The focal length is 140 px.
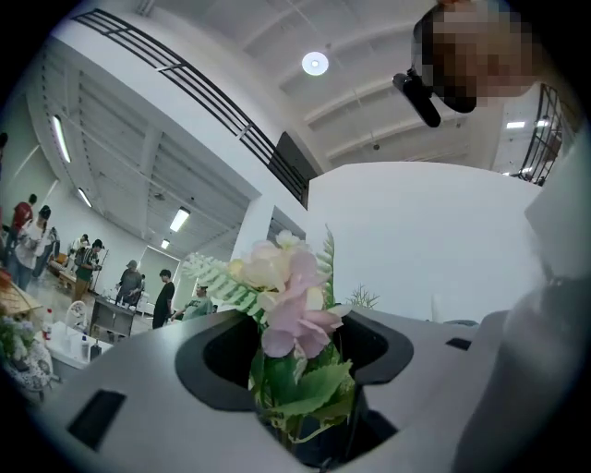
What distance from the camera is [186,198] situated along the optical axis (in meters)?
2.045

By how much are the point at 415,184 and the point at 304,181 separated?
2143 millimetres

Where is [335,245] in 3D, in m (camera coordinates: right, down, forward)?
(0.554, 0.094, 1.850)

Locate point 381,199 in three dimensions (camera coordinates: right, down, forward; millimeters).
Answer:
(1222, -554, 1743)

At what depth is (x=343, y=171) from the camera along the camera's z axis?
8.127 ft

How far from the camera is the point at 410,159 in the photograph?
4.038m

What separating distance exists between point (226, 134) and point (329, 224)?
71.03 inches

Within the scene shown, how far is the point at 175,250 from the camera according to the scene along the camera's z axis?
4523mm

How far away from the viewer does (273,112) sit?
103.63 inches

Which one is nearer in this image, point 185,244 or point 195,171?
point 195,171

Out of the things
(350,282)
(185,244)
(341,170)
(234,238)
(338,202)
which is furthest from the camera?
(185,244)

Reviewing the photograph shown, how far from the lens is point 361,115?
3.344 m

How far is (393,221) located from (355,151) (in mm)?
4286

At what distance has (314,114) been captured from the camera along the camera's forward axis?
3617 mm

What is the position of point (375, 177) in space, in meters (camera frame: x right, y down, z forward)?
(1.292, -0.974, 1.961)

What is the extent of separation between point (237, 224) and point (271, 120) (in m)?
2.596

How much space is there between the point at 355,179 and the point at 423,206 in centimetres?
116.9

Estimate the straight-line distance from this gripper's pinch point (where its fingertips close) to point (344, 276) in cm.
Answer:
163.5

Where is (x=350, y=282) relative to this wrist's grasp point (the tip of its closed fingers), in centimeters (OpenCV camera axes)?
(63.4, 45.4, 140.3)

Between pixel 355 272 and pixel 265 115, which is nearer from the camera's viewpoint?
pixel 355 272

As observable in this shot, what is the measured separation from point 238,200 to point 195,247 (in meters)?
3.383

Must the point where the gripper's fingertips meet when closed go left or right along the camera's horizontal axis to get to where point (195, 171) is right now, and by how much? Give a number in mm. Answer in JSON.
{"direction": "left", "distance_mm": 1371}

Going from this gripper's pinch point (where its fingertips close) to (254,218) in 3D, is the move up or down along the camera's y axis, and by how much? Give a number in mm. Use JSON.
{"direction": "up", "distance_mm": 263}

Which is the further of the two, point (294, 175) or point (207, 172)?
point (294, 175)

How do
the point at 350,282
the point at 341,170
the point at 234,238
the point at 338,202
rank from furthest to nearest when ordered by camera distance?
the point at 234,238
the point at 341,170
the point at 338,202
the point at 350,282

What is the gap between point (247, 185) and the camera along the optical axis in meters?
1.475

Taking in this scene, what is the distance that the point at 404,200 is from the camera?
1.527 meters
